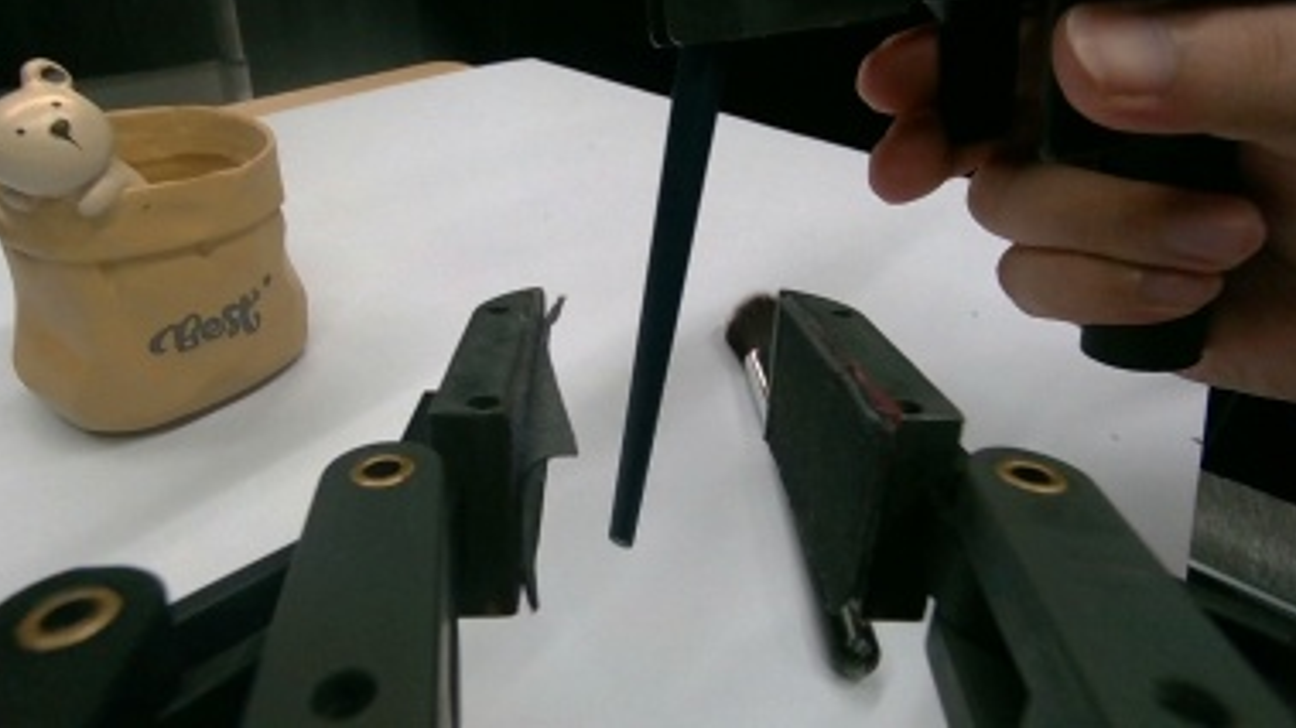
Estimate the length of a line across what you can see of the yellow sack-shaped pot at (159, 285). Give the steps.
Real size ≈ 10.1 cm
Edge pixels: (115, 113), (178, 418)
Size in the image = √((178 - 115)² + (418 - 113)²) = 311 px
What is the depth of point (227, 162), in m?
0.249
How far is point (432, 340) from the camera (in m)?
0.278
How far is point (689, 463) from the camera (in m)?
0.233
